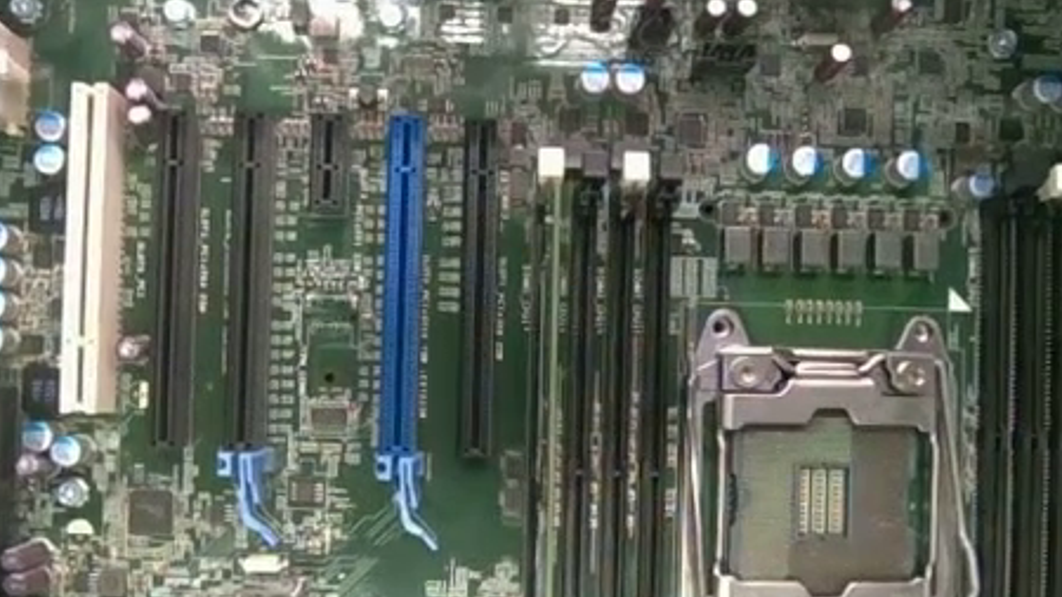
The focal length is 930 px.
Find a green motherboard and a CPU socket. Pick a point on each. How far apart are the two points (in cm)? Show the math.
Green motherboard: at (442, 572), depth ≈ 25.2 cm
CPU socket: at (824, 536), depth ≈ 25.2 cm
Difference in the image plane ≈ 10.4 cm
Depth difference = 25.2 − 25.2 = 0.0 cm
Straight-line distance = √(difference in the image plane² + depth difference²) = √(10.4² + 0.0²) = 10.4 cm
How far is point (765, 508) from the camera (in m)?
0.25
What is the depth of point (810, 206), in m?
0.26
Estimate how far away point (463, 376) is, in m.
0.25
